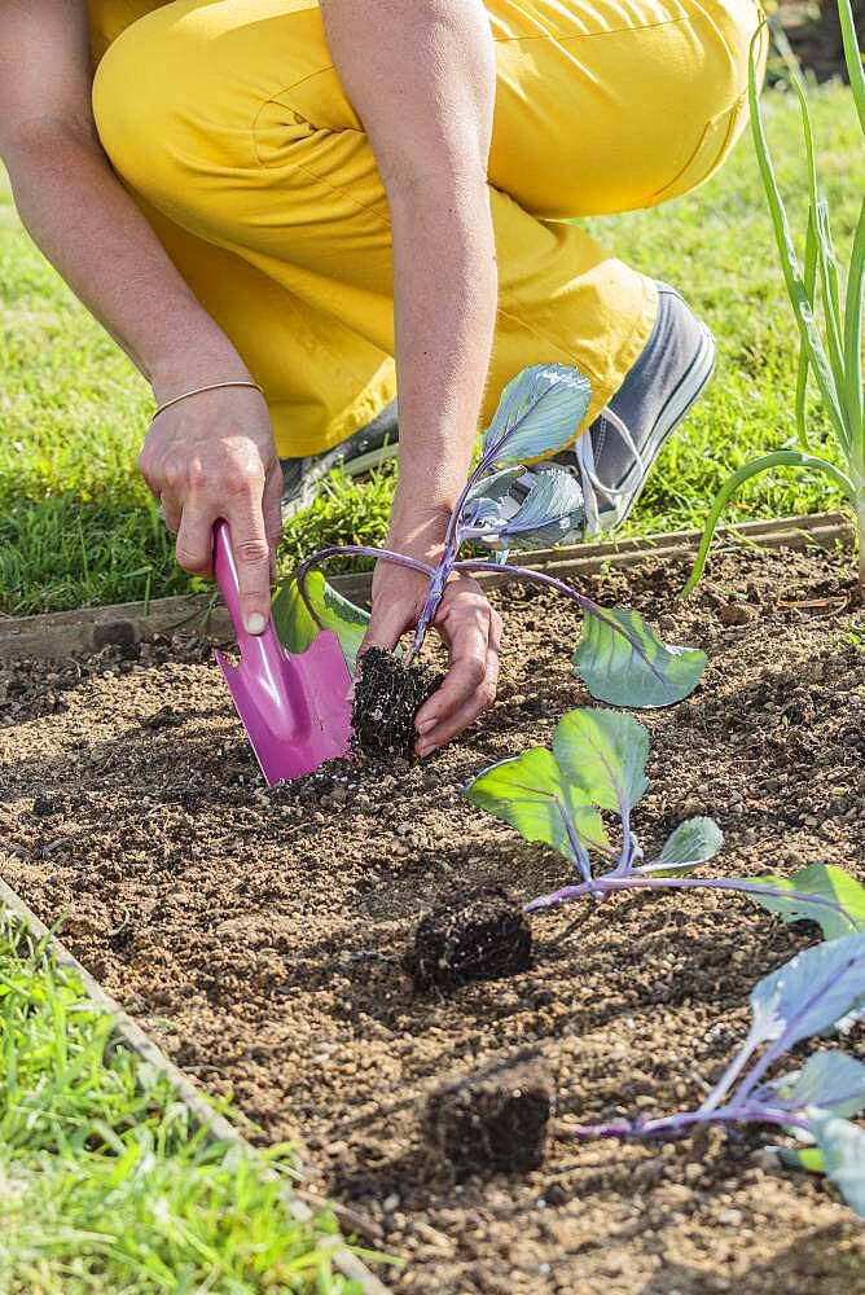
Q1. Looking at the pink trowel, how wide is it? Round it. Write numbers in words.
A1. Eight centimetres.

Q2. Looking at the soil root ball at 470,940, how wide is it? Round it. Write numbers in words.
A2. Five centimetres.

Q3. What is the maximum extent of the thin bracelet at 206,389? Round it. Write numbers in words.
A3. Seven centimetres.

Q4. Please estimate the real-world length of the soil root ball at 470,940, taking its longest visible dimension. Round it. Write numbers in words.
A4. Seven centimetres.

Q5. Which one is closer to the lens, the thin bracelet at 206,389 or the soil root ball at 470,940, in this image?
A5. The soil root ball.

